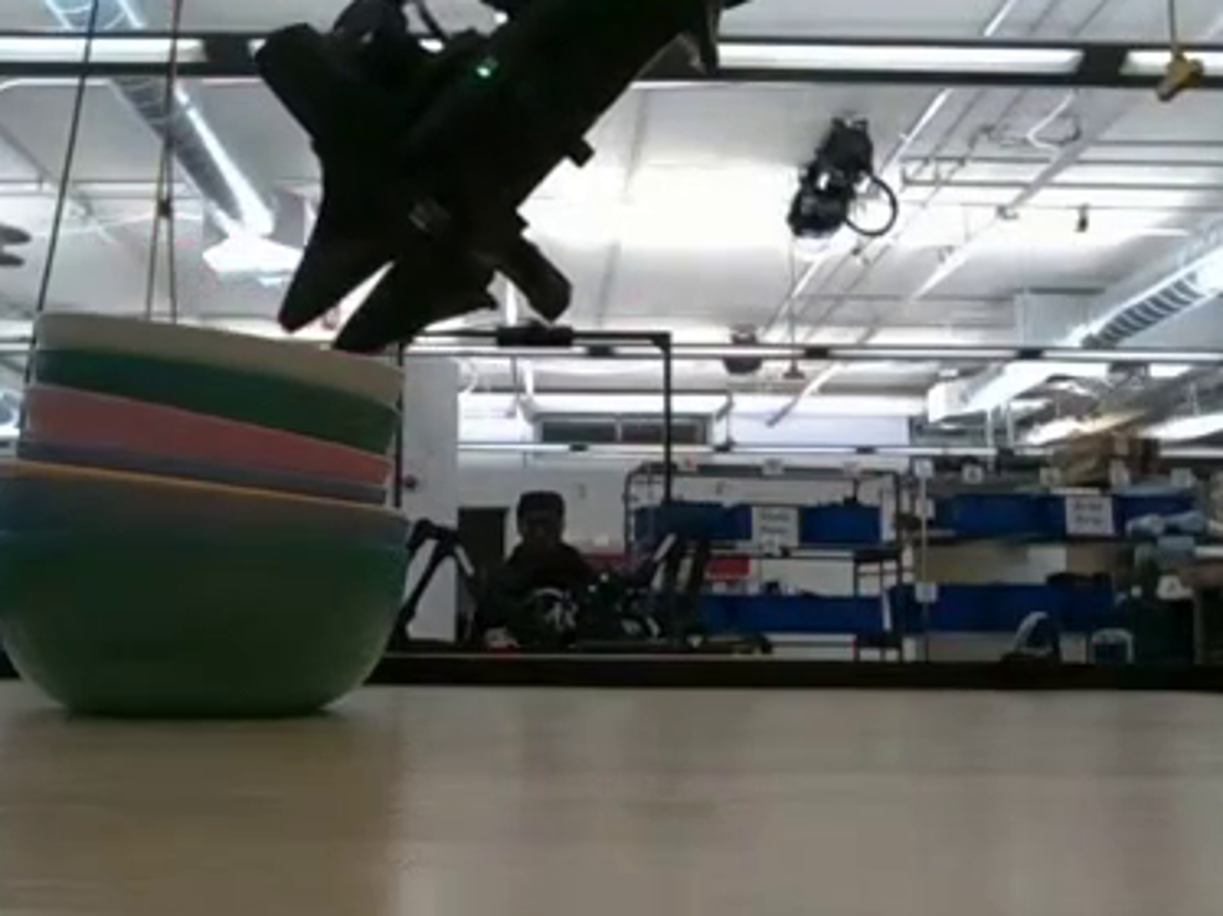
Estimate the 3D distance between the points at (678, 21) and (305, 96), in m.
0.15
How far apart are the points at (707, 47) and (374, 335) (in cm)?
18.8
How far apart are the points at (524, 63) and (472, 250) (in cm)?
8.9
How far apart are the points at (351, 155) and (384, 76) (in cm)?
9.5
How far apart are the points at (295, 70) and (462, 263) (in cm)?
12.1
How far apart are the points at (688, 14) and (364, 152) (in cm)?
14.2
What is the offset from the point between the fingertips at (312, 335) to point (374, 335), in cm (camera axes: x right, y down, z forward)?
2.8, -0.1, 0.4
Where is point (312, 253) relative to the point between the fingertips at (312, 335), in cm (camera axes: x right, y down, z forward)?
0.6, -3.0, -2.7
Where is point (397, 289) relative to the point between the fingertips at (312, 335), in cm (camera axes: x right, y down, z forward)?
3.7, -2.2, 0.8
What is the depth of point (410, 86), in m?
0.45
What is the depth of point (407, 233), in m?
0.43
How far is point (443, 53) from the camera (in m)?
0.45
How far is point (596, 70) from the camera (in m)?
0.43
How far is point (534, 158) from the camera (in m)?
0.44
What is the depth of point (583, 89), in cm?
43.4
